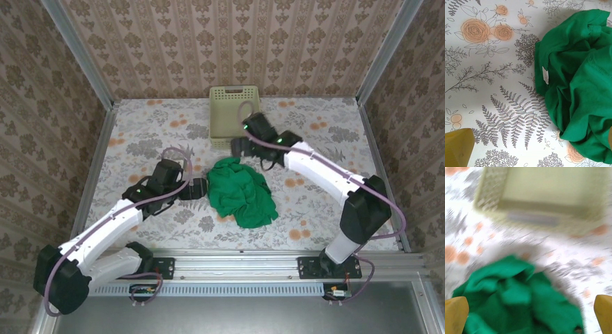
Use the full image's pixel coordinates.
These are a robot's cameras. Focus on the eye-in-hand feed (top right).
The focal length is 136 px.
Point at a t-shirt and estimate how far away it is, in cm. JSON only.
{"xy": [596, 80], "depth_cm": 13.7}
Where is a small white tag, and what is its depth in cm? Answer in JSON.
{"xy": [545, 75], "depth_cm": 18.8}
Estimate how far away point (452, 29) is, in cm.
19.4
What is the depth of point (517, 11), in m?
0.233
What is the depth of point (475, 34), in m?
0.204
